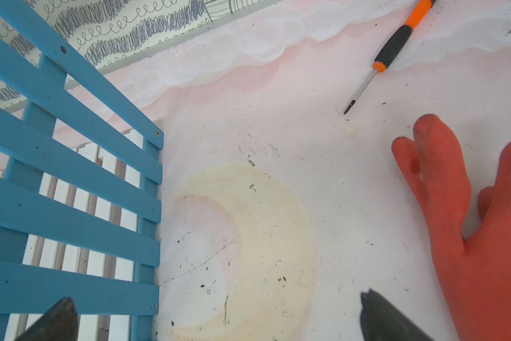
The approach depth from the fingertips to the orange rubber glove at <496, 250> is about 6 cm.
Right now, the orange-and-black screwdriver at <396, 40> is 27 cm from the gripper tips.
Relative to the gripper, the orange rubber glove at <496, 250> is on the right.
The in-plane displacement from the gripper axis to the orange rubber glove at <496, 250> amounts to 15 cm to the right and 3 cm down.
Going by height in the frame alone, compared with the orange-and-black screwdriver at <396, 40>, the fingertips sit lower.
